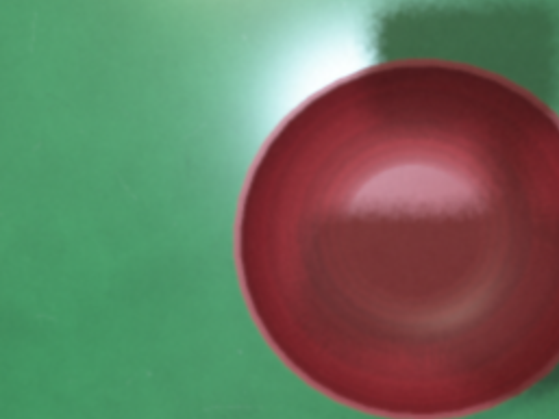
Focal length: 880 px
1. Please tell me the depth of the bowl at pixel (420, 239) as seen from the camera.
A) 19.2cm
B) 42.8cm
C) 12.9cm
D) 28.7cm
B
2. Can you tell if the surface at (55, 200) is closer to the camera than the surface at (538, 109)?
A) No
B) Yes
A
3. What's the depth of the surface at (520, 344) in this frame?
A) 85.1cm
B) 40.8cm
B
